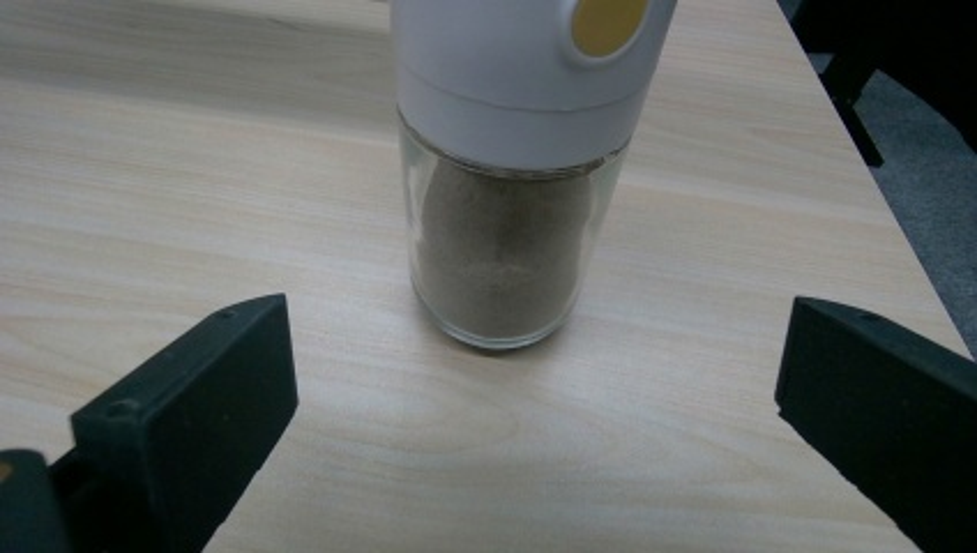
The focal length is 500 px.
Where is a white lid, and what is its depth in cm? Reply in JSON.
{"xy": [519, 102], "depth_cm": 9.4}
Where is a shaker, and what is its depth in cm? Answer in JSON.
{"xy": [524, 72], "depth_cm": 8.9}
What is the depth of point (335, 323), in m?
0.172
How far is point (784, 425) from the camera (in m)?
0.160
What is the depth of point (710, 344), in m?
0.178
